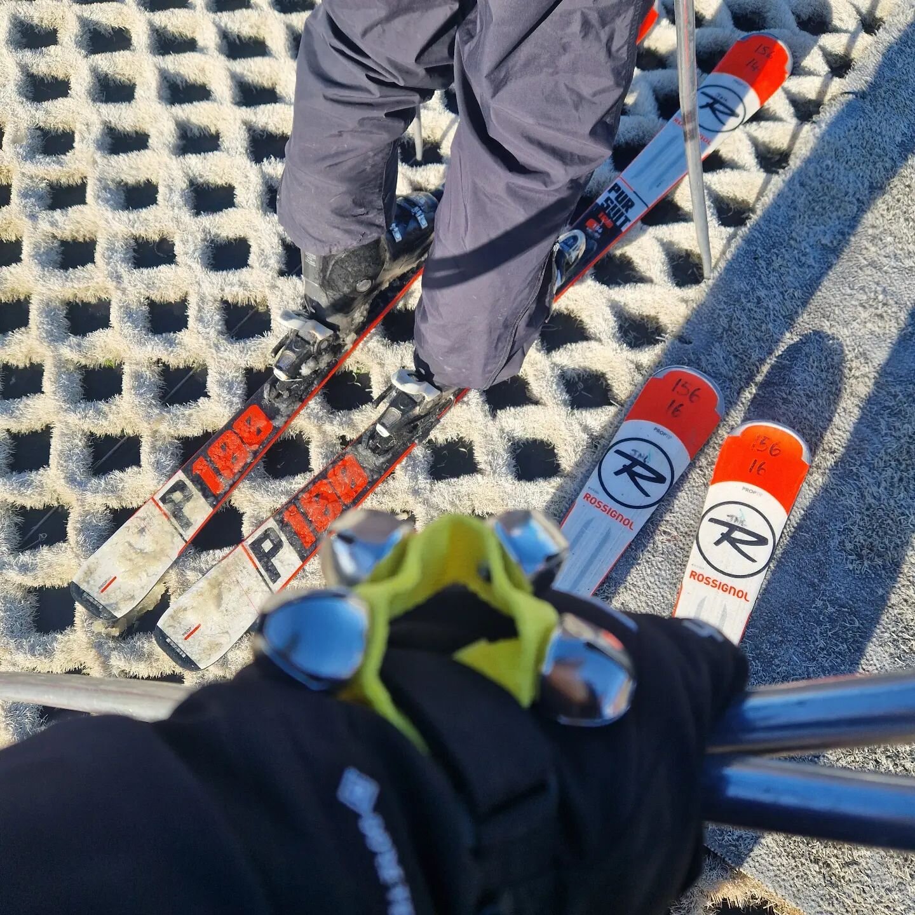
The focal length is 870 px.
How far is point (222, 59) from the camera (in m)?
1.58
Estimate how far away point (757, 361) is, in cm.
138.4
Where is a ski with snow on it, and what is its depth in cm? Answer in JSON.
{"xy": [379, 457], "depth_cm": 132.3}
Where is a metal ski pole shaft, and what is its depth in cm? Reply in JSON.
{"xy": [418, 133], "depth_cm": 146.9}
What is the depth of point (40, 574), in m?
1.30
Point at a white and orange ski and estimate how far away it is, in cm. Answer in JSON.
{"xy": [638, 471], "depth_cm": 130.7}
